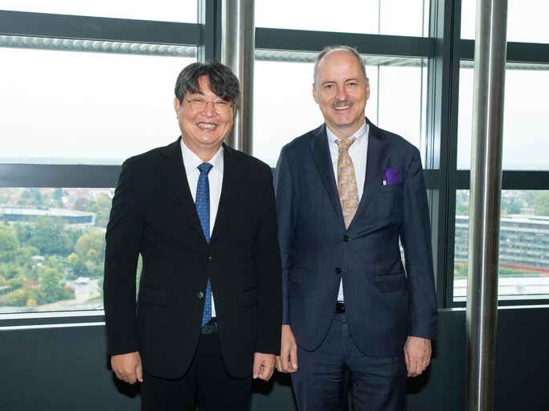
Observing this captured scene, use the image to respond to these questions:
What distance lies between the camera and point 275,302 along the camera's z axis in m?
2.13

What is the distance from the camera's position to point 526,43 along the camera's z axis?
3778 mm

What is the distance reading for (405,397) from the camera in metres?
2.33

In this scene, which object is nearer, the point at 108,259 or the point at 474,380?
the point at 108,259

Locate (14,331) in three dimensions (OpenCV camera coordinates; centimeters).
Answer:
(-130, 63, 296)

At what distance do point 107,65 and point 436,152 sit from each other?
201 centimetres

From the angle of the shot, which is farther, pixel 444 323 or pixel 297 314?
pixel 444 323

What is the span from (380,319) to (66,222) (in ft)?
5.96

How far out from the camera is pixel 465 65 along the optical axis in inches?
147

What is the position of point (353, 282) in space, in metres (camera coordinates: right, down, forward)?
(0.29, 0.28, 2.22)

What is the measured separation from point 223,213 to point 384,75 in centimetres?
203

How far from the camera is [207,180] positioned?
2084mm

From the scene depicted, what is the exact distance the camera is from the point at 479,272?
3460mm

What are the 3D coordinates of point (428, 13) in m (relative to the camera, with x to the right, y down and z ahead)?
(0.95, -1.19, 3.73)

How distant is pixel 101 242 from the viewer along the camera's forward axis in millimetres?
3272

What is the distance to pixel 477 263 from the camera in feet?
11.4

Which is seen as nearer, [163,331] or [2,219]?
[163,331]

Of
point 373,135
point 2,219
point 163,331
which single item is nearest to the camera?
point 163,331

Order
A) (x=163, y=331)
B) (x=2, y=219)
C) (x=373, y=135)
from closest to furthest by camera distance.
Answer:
(x=163, y=331)
(x=373, y=135)
(x=2, y=219)

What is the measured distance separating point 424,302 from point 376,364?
295 mm

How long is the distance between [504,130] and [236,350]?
265 cm

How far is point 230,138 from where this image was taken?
10.1ft

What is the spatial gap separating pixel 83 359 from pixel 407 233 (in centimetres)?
182
